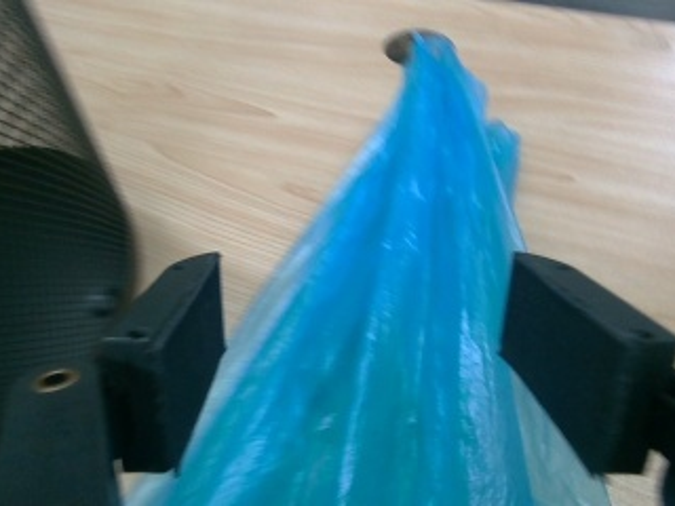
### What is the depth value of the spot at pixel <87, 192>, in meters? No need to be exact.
0.24 meters

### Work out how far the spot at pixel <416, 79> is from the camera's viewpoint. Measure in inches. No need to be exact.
11 inches

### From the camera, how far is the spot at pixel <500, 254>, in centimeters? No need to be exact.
20 centimeters

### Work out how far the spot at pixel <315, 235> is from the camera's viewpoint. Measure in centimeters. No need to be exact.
22 centimeters

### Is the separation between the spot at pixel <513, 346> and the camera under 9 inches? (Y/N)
Y

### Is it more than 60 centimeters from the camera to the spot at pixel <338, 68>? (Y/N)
N

